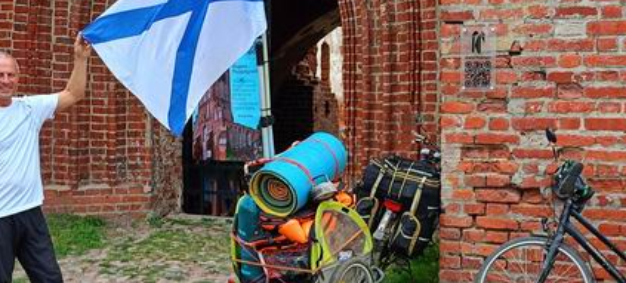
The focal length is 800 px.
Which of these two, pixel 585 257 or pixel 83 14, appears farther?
pixel 83 14

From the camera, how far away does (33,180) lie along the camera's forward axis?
4278mm

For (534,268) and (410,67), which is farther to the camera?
(410,67)

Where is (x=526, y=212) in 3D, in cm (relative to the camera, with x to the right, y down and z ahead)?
(140, 47, 526)

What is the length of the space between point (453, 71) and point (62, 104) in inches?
99.4

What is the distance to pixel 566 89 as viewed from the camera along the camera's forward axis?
5.16 meters

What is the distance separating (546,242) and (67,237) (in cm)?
508

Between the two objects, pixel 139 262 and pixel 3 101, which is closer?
pixel 3 101

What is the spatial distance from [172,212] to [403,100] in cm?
331

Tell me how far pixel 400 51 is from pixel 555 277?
3.47 metres

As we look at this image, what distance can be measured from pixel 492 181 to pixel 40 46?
18.5 ft

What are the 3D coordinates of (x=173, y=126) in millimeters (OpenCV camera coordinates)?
(-855, -91, 4899)

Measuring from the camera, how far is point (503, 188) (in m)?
5.30

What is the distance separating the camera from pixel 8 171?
4.14m

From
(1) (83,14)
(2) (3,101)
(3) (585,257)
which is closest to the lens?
(2) (3,101)

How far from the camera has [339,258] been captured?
15.5ft

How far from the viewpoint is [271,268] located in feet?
15.2

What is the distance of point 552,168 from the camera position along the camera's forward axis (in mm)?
5186

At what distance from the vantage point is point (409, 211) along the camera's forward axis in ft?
18.7

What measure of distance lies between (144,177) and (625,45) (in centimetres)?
579

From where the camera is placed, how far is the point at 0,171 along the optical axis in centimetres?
413

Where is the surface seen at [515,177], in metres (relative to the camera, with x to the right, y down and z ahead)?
(1.33, 0.23, 5.26)

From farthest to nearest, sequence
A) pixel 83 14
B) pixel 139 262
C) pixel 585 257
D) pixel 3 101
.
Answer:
1. pixel 83 14
2. pixel 139 262
3. pixel 585 257
4. pixel 3 101
